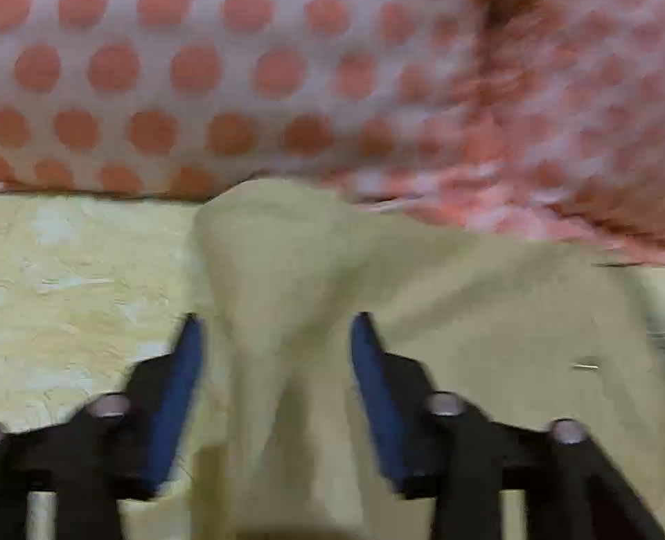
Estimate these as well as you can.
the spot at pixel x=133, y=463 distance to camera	0.065 m
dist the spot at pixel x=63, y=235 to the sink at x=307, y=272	can't see any sink
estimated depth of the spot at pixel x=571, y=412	0.201 m
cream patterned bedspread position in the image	x=4, y=295
